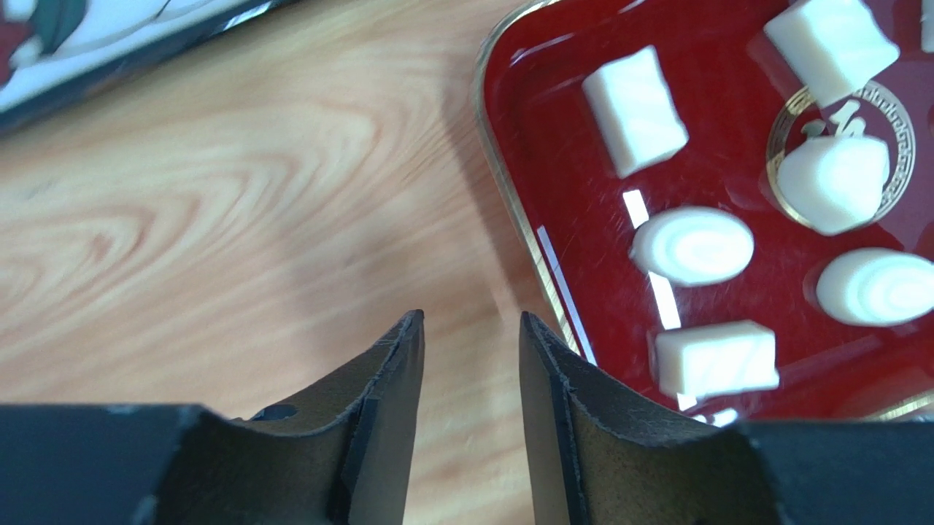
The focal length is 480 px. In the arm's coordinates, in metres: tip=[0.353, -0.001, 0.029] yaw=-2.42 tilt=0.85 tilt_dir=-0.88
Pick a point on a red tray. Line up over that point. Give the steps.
Red tray: at (570, 197)
Spot straight below the gripper: (470, 318)
Gap right in the picture ≈ 0.035 m
Gap up in the picture ≈ 0.043 m
Picture right, in the arm's axes = (cos(yaw), sin(yaw)) = (cos(-2.42), sin(-2.42)) = (-0.751, -0.661)
Picture up, in the arm's axes = (-sin(yaw), cos(yaw)) = (0.661, -0.751)
Move = gap right × picture right + gap up × picture up = 0.035 × (-0.751, -0.661) + 0.043 × (0.661, -0.751) = (0.002, -0.055) m
Goal = tip + move = (0.353, -0.001) + (0.002, -0.055) = (0.355, -0.056) m
Distance to move = √(0.002² + (-0.055)²) = 0.055 m
Lined up before moving (within 0.02 m)? 0.055 ≥ 0.02, so no
